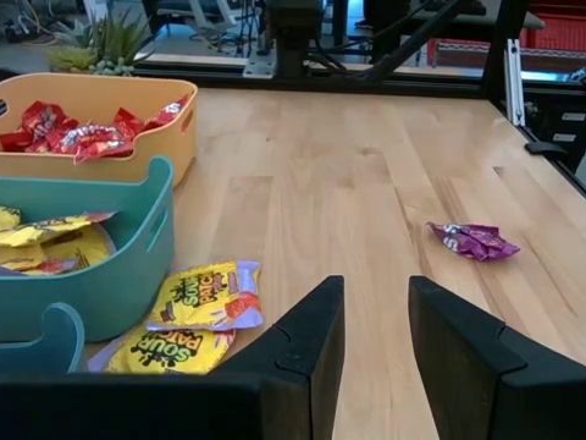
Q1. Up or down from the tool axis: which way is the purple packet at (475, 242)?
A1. down

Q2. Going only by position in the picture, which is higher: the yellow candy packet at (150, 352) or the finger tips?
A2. the finger tips

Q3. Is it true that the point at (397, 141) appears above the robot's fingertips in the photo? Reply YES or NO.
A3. YES

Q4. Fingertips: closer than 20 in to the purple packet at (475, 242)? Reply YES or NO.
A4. YES

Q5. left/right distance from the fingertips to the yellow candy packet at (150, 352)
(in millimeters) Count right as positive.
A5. -137

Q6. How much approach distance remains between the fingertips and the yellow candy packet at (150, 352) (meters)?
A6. 0.112

